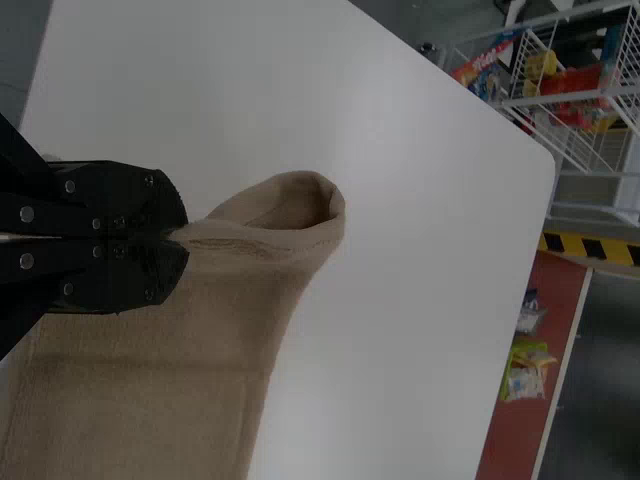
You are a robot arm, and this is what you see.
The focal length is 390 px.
Q1. How much distance lies between the spot at pixel (x=625, y=348) and the spot at pixel (x=335, y=94), point to point? In cm, please.
A1. 409.8 centimeters

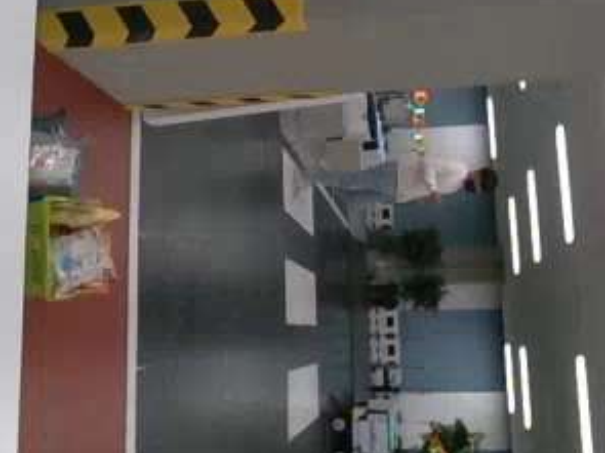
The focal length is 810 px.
Q2. How much distance lies between the spot at pixel (x=44, y=177) and the spot at pixel (x=144, y=152), point to point? In cm, please.
A2. 117.5 centimeters

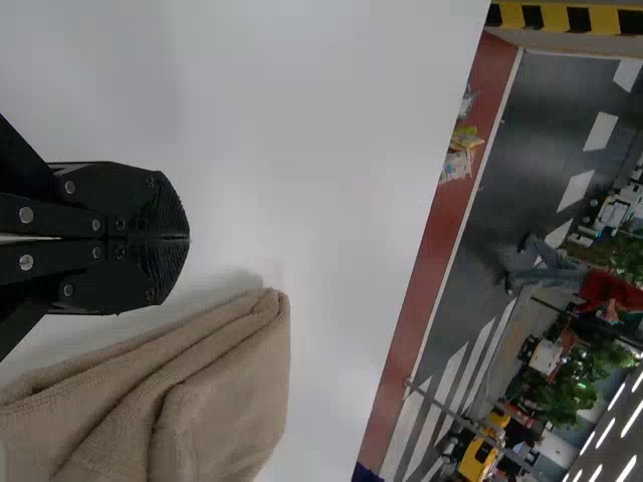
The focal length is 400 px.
Q3. How much distance lies between the spot at pixel (x=464, y=162) and the spot at pixel (x=504, y=225), point to point? In cm, please.
A3. 238.1 centimeters

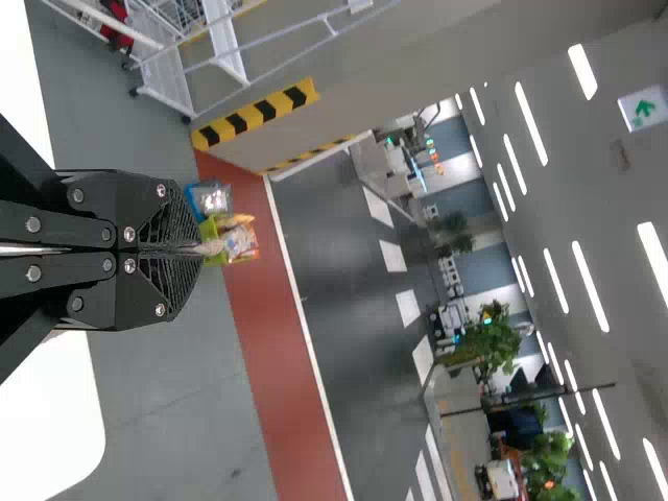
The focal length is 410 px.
Q4. How much distance lies between the spot at pixel (x=583, y=313) and the spot at pixel (x=171, y=125), point to point? In cm, please.
A4. 671.3 centimeters

